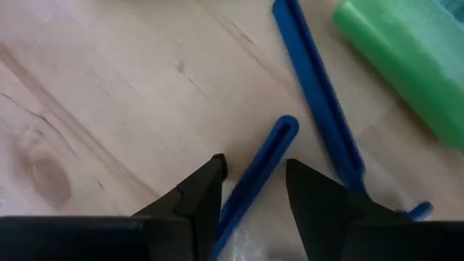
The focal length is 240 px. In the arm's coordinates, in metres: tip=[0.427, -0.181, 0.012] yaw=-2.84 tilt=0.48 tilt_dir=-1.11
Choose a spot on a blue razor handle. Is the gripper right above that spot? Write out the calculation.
Blue razor handle: at (264, 155)
Where the gripper would land: (254, 174)
Error right in the image: about 0.004 m
Error up in the image: about 0.008 m
Image right, in the arm's axes = (cos(yaw), sin(yaw)) = (cos(-2.84), sin(-2.84)) = (-0.955, -0.297)
Image up, in the arm's axes = (-sin(yaw), cos(yaw)) = (0.297, -0.955)
Move = error right * image right + error up * image up = 0.004 * (-0.955, -0.297) + 0.008 * (0.297, -0.955) = (-0.001, -0.009) m
Goal = tip + move = (0.427, -0.181) + (-0.001, -0.009) = (0.426, -0.190) m
Length of the move = sqrt((-0.001)^2 + (-0.009)^2) = 0.009 m
Lined up (within 0.02 m)? 0.009 < 0.02, so yes
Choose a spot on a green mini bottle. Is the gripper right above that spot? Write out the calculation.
Green mini bottle: at (406, 58)
Where the gripper would land: (254, 174)
Error right in the image: about 0.057 m
Error up in the image: about 0.044 m
Image right, in the arm's axes = (cos(yaw), sin(yaw)) = (cos(-2.84), sin(-2.84)) = (-0.955, -0.297)
Image up, in the arm's axes = (-sin(yaw), cos(yaw)) = (0.297, -0.955)
Move = error right * image right + error up * image up = 0.057 * (-0.955, -0.297) + 0.044 * (0.297, -0.955) = (-0.041, -0.059) m
Goal = tip + move = (0.427, -0.181) + (-0.041, -0.059) = (0.386, -0.240) m
Length of the move = sqrt((-0.041)^2 + (-0.059)^2) = 0.072 m
Lined up (within 0.02 m)? 0.072 >= 0.02, so no
